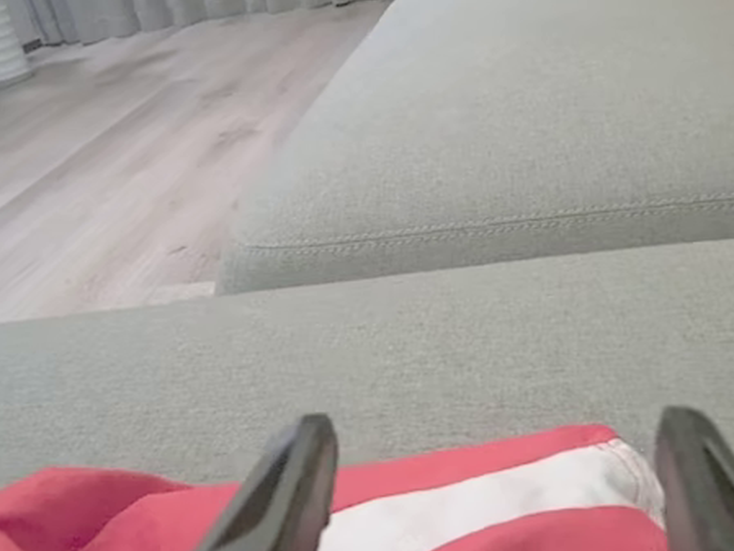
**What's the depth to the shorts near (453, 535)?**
Depth: 0.199 m.

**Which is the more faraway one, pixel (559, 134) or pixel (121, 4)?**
Pixel (121, 4) is the more distant one.

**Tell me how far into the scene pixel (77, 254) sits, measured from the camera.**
It's roughly 1.649 m from the lens.

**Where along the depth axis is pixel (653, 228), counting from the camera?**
I'd estimate 0.552 m.

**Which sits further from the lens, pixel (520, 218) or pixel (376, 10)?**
Pixel (376, 10) is farther.

